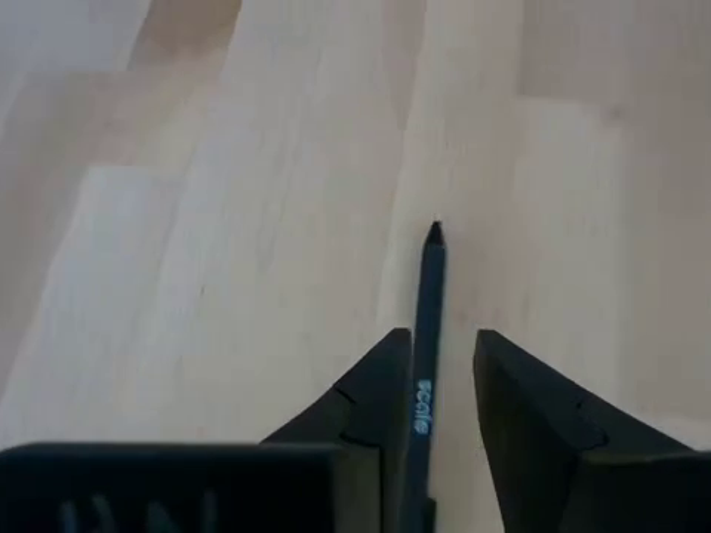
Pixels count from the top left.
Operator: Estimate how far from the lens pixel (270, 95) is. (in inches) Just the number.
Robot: 9.1
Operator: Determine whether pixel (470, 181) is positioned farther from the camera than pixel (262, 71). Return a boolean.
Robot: False
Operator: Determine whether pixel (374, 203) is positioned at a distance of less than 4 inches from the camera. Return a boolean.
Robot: False
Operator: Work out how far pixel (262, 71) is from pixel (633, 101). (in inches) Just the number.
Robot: 6.8
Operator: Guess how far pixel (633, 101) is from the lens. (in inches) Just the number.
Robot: 8.0
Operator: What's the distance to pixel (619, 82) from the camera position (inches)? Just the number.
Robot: 8.2
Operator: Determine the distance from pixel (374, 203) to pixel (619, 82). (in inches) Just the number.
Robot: 5.0
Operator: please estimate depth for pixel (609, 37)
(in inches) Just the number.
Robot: 8.5
